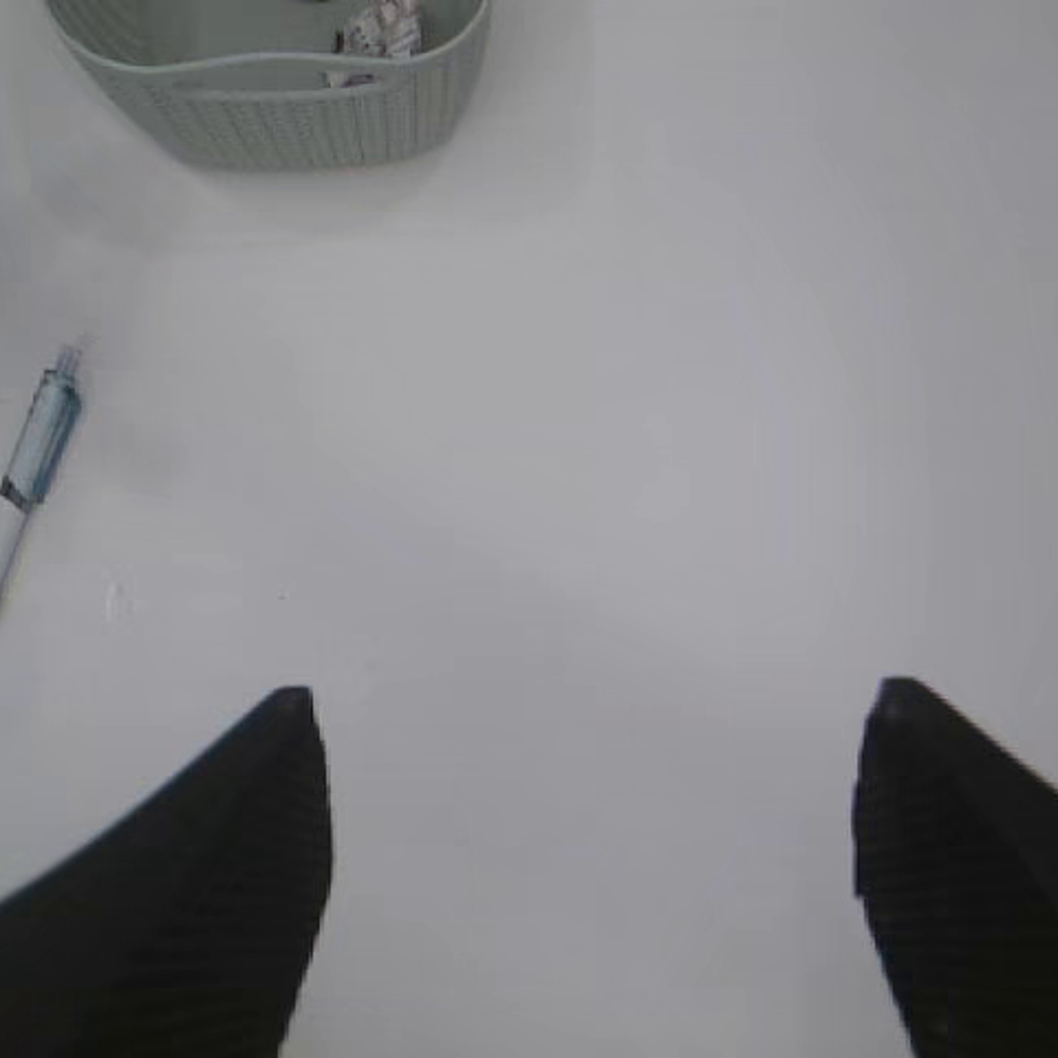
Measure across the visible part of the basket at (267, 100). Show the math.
Real span ≈ 12.8 cm
Edges: (98, 85), (472, 85)
Apparent span = 472 - 98 = 374 px
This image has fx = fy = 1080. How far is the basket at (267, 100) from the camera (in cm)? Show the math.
Distance = focal length * real span / apparent span = 1080 * 12.8 / 374 = 37.0 cm
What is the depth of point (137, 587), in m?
0.41
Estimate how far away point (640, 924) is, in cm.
40.6
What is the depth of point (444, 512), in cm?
42.7
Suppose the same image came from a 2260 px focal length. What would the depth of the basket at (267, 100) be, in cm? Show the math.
Distance = focal length * real span / apparent span = 2260 * 12.8 / 374 = 77.3 cm
